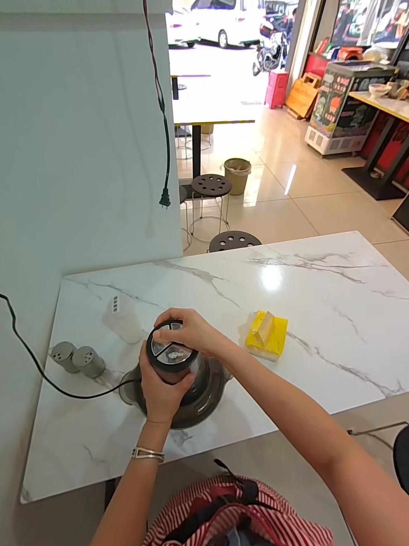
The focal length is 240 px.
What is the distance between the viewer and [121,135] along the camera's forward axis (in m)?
0.58

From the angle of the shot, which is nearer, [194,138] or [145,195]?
[145,195]

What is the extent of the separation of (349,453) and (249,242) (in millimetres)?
1163

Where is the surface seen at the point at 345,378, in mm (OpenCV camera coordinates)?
(374, 280, 629)

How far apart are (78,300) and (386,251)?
202.3 cm

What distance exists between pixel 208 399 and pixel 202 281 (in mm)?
406

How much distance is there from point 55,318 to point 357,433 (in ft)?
4.50

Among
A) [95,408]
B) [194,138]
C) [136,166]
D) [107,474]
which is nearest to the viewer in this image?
[107,474]

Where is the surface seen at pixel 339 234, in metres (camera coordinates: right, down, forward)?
(0.554, -0.157, 0.972)

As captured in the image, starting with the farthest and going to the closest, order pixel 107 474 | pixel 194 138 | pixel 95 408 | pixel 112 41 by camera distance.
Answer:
pixel 194 138, pixel 95 408, pixel 107 474, pixel 112 41

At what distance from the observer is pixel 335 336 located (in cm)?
69.4

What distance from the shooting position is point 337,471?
266 mm

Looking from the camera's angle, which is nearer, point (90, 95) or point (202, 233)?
point (90, 95)

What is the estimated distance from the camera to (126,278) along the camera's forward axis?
823 mm

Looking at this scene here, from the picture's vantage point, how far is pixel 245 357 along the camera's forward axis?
344 mm

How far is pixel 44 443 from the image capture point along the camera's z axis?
1.716ft

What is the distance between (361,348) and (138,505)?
0.65 meters

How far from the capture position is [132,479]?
1.073 ft

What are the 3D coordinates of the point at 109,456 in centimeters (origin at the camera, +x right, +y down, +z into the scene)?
(-20.7, 39.8, 51.4)

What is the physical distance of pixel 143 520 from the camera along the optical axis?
31.1cm

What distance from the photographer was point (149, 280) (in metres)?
0.82

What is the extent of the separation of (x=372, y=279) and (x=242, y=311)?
48.5 centimetres

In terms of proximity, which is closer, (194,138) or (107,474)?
(107,474)
